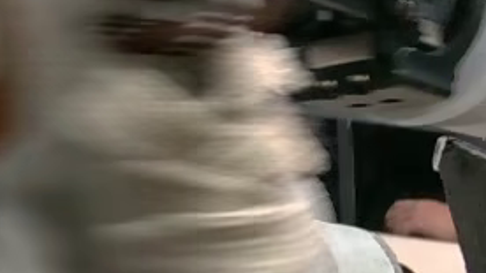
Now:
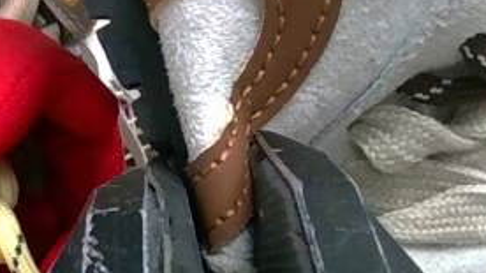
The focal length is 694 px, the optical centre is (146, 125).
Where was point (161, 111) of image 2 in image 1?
moved
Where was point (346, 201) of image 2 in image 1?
on the gripper
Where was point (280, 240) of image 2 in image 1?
on the gripper
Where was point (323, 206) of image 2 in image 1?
on the gripper
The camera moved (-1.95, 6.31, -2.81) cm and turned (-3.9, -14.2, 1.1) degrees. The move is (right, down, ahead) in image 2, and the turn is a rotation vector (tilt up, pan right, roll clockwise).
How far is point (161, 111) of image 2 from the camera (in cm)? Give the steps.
In image 1: it moved, so can't triangulate
Depth by eye ~ 9.7 cm
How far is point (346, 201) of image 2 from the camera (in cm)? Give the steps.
In image 1: it moves with the camera, so can't triangulate
Depth by eye ~ 7.4 cm
